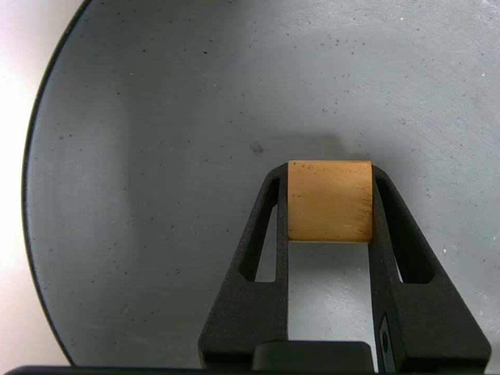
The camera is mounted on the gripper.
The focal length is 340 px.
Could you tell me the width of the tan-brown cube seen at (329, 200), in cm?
3.0 cm
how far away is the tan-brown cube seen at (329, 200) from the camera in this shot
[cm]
11.9 cm
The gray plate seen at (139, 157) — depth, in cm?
13.2 cm
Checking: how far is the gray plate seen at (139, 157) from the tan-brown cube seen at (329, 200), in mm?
76 mm
